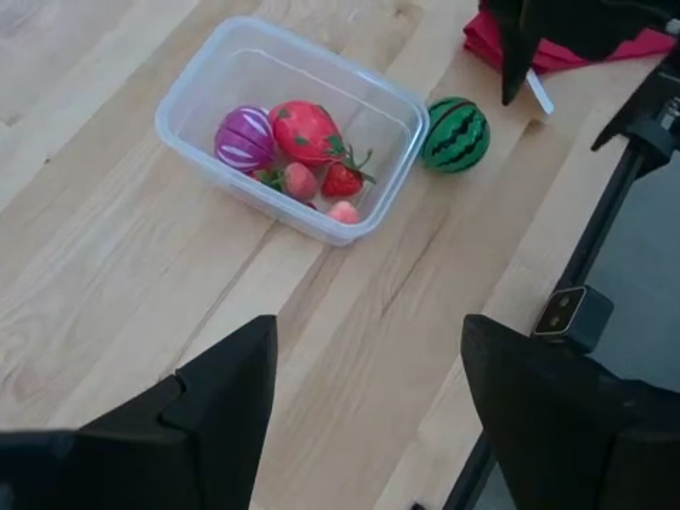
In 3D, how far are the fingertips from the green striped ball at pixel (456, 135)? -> Around 29.0 cm to the green striped ball at pixel (456, 135).
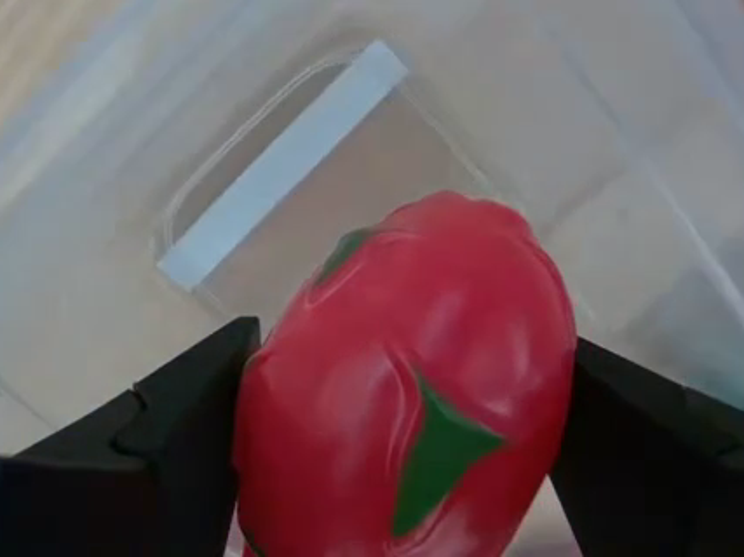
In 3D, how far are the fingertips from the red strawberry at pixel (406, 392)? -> Around 3.7 cm to the red strawberry at pixel (406, 392).
